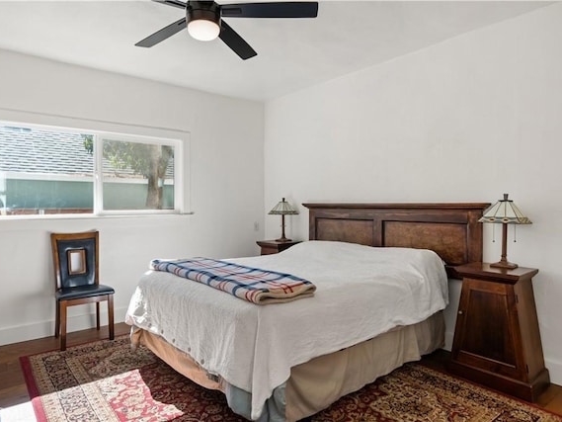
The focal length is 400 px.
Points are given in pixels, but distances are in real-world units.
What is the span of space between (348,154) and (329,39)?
4.23 ft

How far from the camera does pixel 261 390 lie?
6.32 ft

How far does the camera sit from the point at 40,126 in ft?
12.1

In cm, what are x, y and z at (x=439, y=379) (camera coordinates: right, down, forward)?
(110, 116, 275)

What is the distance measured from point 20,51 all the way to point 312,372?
3.61 metres

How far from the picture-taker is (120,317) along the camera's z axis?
4134mm

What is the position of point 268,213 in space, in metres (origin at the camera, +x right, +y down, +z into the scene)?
(-0.17, 0.04, 5.24)

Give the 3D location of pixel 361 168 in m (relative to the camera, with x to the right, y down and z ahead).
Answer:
(0.82, -0.43, 4.06)

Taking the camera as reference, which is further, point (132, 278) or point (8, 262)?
point (132, 278)

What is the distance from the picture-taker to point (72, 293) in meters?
3.35

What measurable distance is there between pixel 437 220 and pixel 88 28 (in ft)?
10.4

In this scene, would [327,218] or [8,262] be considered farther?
[327,218]

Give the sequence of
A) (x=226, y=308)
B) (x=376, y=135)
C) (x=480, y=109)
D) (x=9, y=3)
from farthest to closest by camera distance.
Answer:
(x=376, y=135) → (x=480, y=109) → (x=9, y=3) → (x=226, y=308)

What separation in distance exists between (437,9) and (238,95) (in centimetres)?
268

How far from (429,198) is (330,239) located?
120cm

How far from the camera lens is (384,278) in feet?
9.07

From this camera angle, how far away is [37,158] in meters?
3.71

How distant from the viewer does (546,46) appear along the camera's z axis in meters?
2.77

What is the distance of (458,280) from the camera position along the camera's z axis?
3.26m

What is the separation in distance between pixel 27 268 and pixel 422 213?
3573 mm

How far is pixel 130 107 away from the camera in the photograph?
164 inches

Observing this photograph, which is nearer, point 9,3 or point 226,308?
point 226,308

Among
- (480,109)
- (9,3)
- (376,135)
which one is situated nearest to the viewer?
(9,3)
